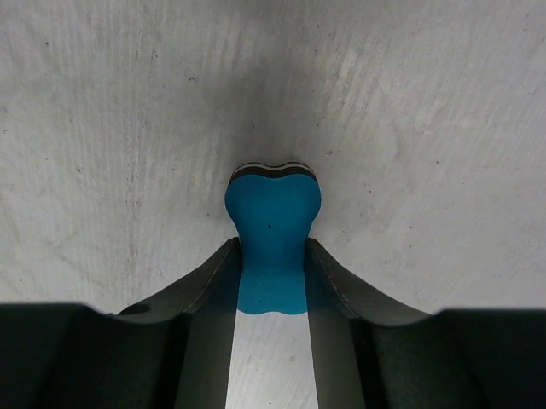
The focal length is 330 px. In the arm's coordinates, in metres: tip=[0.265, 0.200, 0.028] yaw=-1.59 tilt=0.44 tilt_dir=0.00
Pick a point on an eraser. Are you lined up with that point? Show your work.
Eraser: pixel (273, 230)
Spot straight below the gripper: (270, 248)
Gap right in the picture ≈ 0.001 m
Gap up in the picture ≈ 0.010 m
Picture right, in the arm's axes = (cos(yaw), sin(yaw)) = (cos(-1.59), sin(-1.59)) = (-0.019, -1.000)
Picture up, in the arm's axes = (-sin(yaw), cos(yaw)) = (1.000, -0.019)
Move = gap right × picture right + gap up × picture up = 0.001 × (-0.019, -1.000) + 0.010 × (1.000, -0.019) = (0.010, -0.001) m
New position = tip + move = (0.265, 0.200) + (0.010, -0.001) = (0.275, 0.199) m
Length of the move = √(0.010² + (-0.001)²) = 0.010 m
Lined up (within 0.02 m)? 0.010 < 0.02, so yes
